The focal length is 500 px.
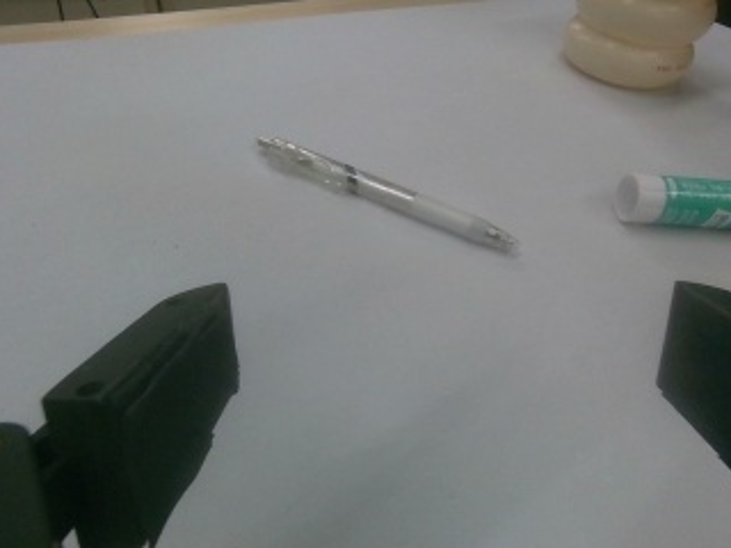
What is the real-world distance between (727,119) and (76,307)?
16.83 inches

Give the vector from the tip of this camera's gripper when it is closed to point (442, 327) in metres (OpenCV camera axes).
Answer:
(0.013, 0.014, 0.084)

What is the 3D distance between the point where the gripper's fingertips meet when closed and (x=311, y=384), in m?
0.079

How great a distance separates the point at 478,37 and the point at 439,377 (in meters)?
0.351

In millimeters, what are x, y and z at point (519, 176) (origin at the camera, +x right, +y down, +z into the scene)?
(88, -55, 276)

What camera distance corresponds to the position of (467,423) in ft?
0.552

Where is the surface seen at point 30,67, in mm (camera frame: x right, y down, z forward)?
(-207, -128, 321)

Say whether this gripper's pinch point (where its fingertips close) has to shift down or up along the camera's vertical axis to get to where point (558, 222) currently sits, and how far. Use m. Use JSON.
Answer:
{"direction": "up", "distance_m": 0.034}

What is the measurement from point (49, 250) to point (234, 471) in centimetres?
12.9

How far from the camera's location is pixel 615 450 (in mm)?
163

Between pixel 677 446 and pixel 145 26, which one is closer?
pixel 677 446

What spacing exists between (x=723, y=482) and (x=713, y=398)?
0.116m

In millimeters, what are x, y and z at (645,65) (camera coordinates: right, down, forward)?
(209, -156, 354)

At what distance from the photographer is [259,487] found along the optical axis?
150 mm

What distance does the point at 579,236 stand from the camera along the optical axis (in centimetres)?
24.3

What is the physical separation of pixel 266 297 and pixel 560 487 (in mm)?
127

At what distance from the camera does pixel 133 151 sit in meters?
0.266

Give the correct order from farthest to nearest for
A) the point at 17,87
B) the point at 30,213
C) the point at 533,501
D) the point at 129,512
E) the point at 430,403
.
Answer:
the point at 17,87, the point at 30,213, the point at 430,403, the point at 533,501, the point at 129,512

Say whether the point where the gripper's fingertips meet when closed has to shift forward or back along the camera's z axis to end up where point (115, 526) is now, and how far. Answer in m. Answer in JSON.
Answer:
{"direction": "back", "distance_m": 0.050}

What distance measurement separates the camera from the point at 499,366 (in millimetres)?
185

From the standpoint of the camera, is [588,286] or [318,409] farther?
[588,286]

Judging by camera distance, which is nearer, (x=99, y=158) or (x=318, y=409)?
(x=318, y=409)

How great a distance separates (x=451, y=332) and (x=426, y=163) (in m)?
0.119

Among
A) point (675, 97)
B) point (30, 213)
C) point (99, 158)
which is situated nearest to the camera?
point (30, 213)

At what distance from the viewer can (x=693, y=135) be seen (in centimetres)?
32.7

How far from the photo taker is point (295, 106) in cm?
31.2

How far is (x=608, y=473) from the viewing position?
0.158m
